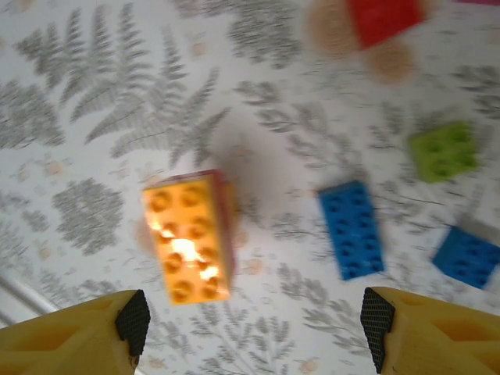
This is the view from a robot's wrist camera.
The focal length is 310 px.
(1) The small green brick seen at column 443, row 151 relative to the end effector axis, up/down, as seen from the wrist camera? In metres, please. Leave out the unit. Count up as positive.
Solution: +0.013
(2) Determine if the small green brick seen at column 443, row 151 is positioned left of the end effector.
Solution: Nope.
(3) How far ahead along the tool axis is the small green brick seen at column 443, row 151 from the TCP? In metres, please. Leave out the unit.
Solution: 0.108
